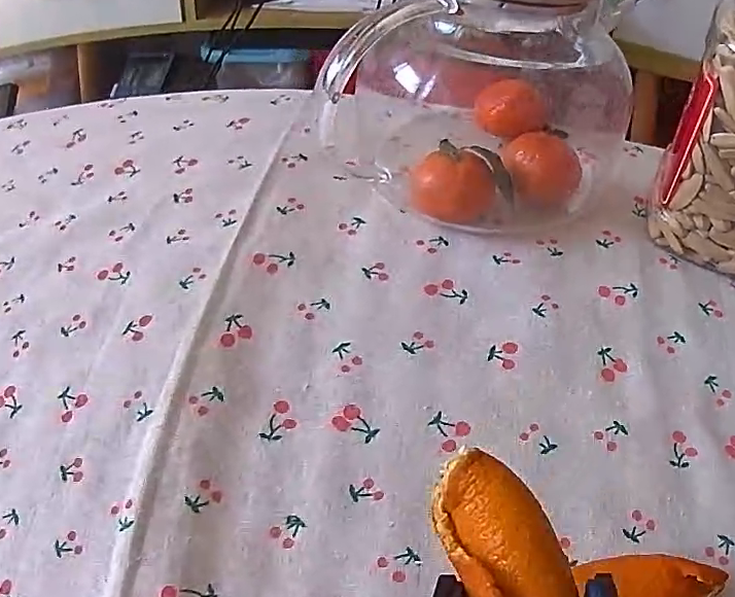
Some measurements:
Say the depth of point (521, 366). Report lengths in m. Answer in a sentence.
The depth is 0.252 metres.
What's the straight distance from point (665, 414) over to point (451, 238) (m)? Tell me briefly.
Around 0.130 metres.
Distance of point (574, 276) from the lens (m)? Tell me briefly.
Around 0.285 metres.
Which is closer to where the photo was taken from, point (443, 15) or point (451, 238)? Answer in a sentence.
Point (443, 15) is nearer.
